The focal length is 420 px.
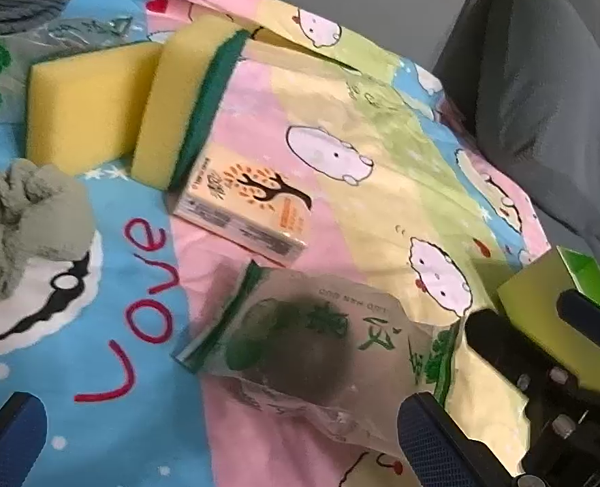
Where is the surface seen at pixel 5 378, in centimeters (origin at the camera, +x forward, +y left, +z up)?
(12.5, 11.0, -5.1)

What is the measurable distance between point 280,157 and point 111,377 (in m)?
0.21

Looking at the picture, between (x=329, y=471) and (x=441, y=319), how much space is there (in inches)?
5.90

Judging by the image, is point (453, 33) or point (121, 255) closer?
point (121, 255)

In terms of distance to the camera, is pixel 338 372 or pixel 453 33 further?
pixel 453 33

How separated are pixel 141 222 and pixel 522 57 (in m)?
0.62

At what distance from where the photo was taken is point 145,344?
6.53 inches

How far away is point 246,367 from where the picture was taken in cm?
15.1

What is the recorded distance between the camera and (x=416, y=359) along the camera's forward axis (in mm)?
150

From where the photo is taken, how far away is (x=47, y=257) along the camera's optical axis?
0.507ft

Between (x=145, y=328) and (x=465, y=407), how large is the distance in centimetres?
20.2

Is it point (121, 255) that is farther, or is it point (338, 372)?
point (121, 255)

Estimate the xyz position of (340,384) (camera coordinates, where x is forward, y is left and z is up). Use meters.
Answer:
(0.145, -0.016, -0.050)

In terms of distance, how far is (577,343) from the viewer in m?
0.27

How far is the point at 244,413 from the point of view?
0.17 m

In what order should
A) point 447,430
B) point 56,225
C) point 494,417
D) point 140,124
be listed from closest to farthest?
point 447,430 → point 56,225 → point 140,124 → point 494,417

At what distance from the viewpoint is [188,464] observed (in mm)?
144

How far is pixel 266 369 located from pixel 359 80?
0.45 meters

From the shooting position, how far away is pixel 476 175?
21.17 inches

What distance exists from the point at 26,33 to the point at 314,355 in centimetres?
21.6

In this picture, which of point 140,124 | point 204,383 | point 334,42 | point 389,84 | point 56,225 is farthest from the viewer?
point 389,84

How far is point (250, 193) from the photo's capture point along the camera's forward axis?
225 millimetres

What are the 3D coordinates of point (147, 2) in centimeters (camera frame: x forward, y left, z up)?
(41.7, 16.6, 29.1)
